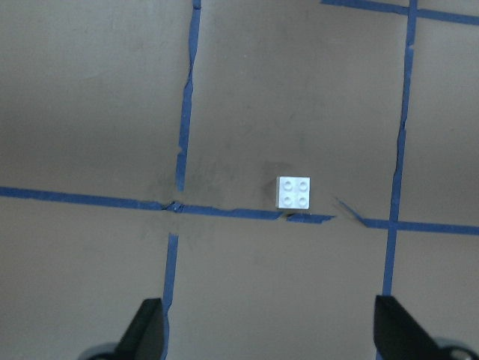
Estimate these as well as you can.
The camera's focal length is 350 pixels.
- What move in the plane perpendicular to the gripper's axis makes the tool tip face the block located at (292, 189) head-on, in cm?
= 4.0 to the right, 2.6 up
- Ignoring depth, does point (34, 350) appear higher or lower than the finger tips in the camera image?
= lower
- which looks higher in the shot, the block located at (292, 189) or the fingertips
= the block located at (292, 189)
